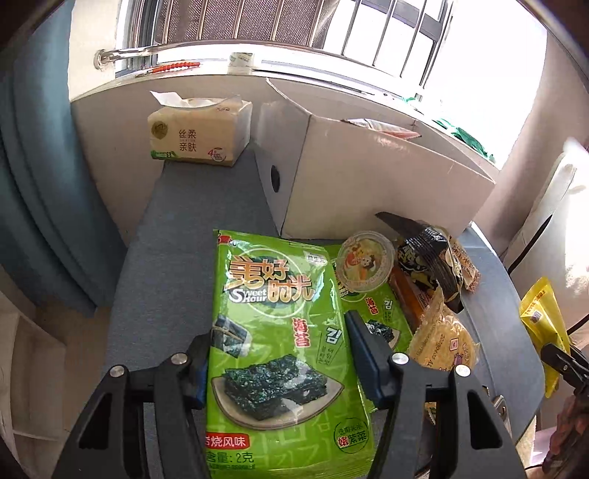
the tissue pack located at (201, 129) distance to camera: 24 centimetres
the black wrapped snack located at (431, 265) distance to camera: 14 centimetres
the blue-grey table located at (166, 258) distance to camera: 18 centimetres
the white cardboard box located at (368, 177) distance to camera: 17 centimetres
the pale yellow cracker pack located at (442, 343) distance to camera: 13 centimetres
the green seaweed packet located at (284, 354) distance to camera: 9 centimetres
